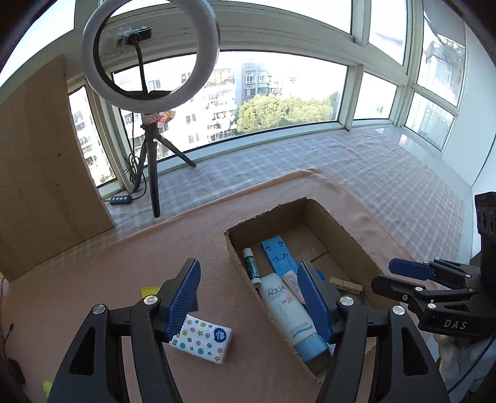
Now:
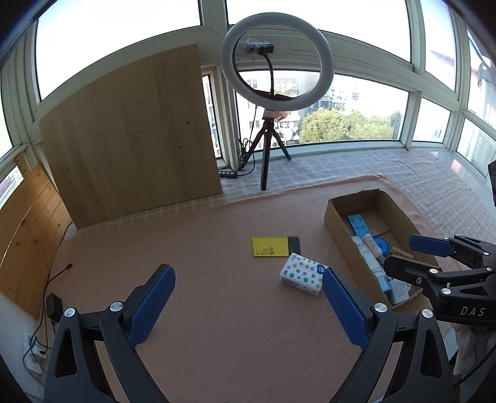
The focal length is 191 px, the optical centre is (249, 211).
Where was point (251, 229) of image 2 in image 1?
[140, 277]
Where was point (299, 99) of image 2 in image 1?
[175, 94]
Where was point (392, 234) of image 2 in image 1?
[331, 256]
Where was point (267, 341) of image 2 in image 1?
out of view
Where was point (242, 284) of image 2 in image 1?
hidden
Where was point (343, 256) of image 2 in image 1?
[257, 304]
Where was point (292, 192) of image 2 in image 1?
[190, 215]
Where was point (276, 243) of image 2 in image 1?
hidden
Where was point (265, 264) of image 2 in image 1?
hidden
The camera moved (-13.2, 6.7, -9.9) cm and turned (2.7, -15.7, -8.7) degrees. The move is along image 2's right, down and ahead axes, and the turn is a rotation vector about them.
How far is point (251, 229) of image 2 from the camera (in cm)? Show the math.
In image 1: (140, 277)
Lens distortion: too large to triangulate
Depth ≈ 42.4 cm
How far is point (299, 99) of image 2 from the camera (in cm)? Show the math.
In image 1: (175, 94)
Lens distortion: too large to triangulate
Depth ≈ 38.3 cm
